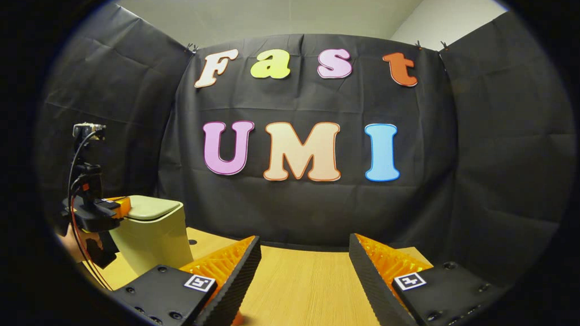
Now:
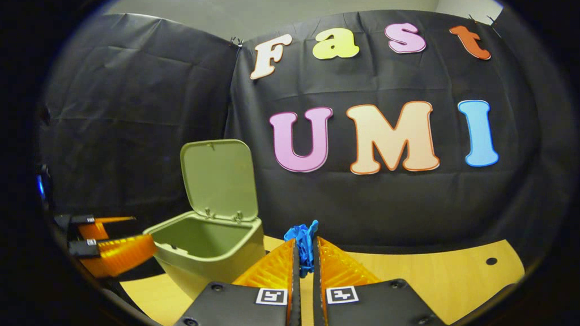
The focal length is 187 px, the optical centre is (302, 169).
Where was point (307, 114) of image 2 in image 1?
[233, 126]
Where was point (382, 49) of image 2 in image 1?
[310, 73]
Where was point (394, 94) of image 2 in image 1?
[309, 114]
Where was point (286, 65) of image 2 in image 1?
[226, 78]
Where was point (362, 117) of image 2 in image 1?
[277, 132]
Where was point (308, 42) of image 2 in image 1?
[250, 59]
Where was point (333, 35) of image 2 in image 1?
[272, 56]
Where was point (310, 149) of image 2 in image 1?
[232, 156]
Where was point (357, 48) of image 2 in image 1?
[288, 71]
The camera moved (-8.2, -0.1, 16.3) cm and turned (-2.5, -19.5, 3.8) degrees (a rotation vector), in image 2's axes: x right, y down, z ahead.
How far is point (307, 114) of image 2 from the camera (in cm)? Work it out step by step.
Match in image 1: (233, 126)
Lens distortion: too large to triangulate
Estimated depth ~ 88.5 cm
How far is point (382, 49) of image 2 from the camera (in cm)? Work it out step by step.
Match in image 1: (310, 73)
Lens distortion: too large to triangulate
Estimated depth ~ 68.6 cm
